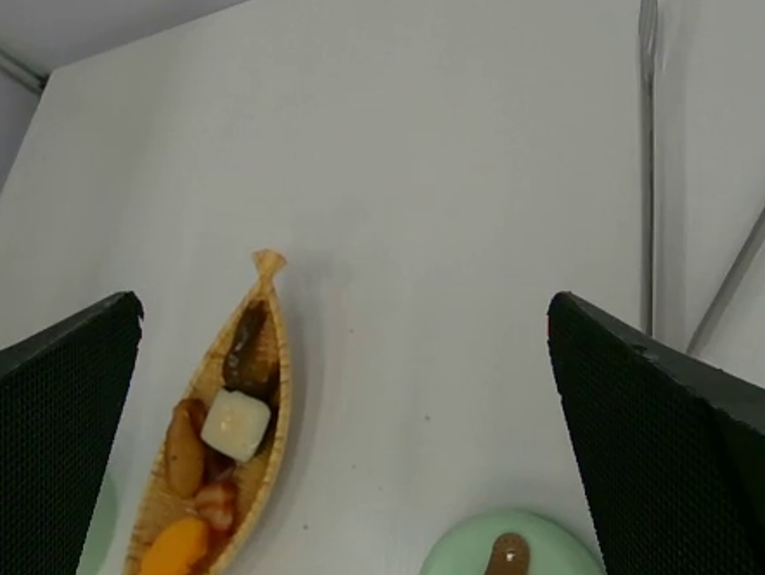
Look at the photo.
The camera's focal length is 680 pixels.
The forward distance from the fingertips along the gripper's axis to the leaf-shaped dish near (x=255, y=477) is 3.0 inches.
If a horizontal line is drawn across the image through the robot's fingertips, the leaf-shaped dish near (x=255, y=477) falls below it.
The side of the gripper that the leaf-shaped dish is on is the left.
